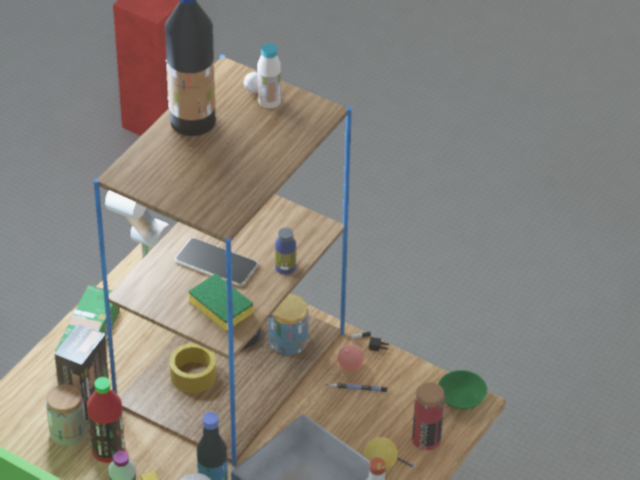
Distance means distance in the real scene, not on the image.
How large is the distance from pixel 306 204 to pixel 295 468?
186.5 cm

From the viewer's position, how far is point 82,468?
4086 millimetres

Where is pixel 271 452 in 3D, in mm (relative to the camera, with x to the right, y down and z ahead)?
(-98, 429, 4074)

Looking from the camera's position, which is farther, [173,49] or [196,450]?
[196,450]

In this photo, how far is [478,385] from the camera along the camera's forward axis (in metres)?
4.237

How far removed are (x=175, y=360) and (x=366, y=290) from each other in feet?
4.797

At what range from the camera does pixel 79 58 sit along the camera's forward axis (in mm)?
6323

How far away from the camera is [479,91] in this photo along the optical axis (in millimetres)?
6236

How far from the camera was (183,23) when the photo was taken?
12.046ft

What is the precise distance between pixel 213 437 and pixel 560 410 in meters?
1.650

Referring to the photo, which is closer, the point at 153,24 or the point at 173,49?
the point at 173,49

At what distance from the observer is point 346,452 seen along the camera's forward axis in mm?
4053

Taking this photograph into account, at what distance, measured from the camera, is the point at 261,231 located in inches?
161.87

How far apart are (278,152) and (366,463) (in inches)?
26.24

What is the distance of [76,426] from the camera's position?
161.04 inches

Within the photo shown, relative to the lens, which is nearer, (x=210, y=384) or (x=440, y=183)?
(x=210, y=384)

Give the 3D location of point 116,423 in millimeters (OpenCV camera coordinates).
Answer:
(-405, 366, 4024)
